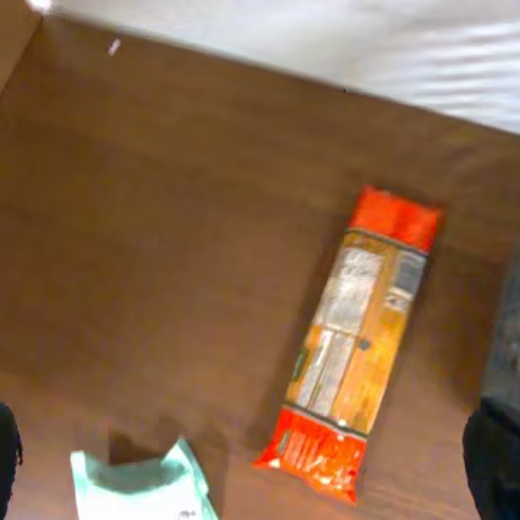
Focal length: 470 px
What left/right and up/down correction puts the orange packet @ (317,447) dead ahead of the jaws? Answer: 0.057m right and 0.254m down, then it's aligned.
